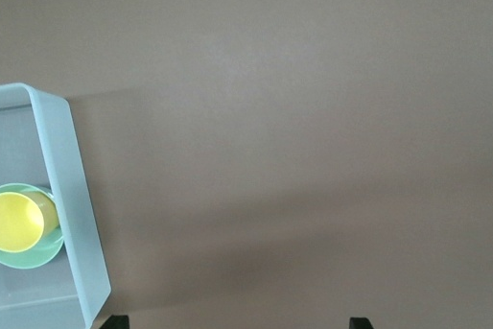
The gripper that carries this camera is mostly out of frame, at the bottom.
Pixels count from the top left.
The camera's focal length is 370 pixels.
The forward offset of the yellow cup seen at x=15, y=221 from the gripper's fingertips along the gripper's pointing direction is 30.7 cm.
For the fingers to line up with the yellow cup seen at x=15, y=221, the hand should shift 30.9 cm left.
